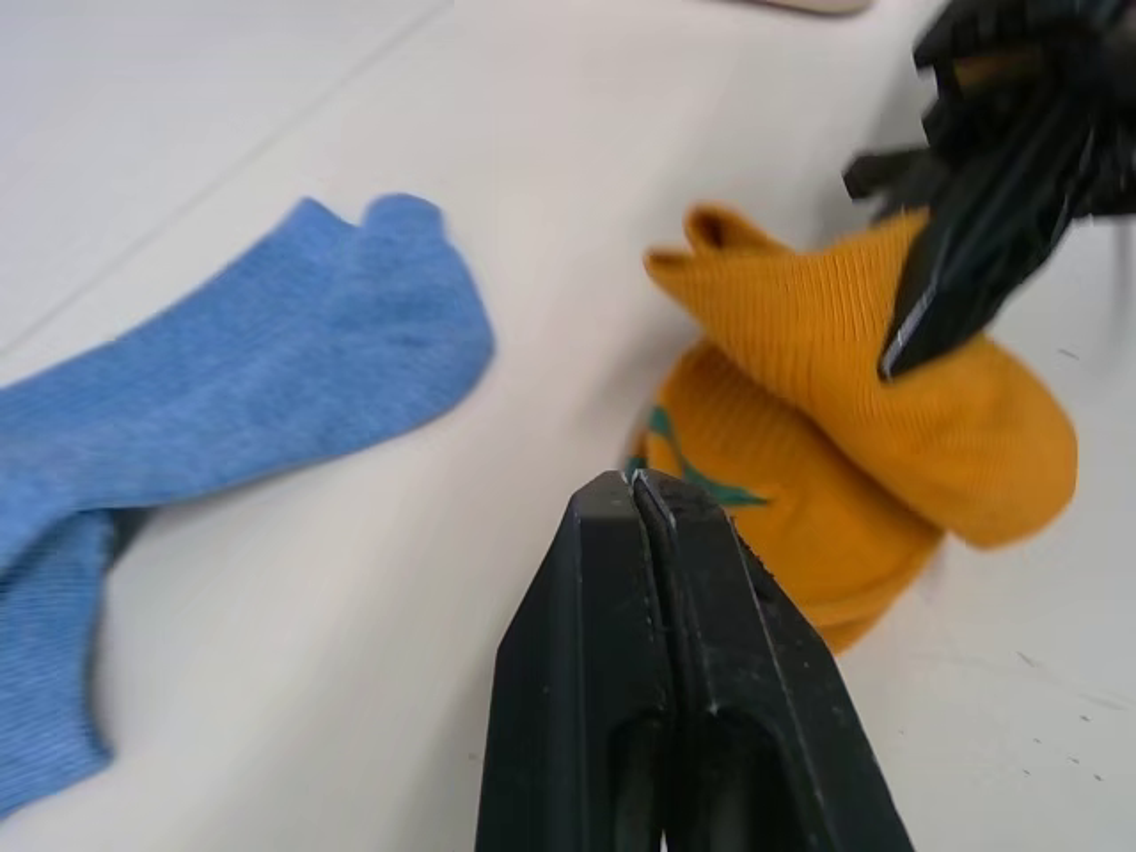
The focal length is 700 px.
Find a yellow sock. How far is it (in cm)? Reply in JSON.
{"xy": [842, 545], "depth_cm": 15.7}
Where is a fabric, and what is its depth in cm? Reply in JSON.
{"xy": [345, 332], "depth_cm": 20.7}
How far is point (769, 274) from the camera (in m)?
0.142
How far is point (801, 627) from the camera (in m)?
0.066
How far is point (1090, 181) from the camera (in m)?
0.155
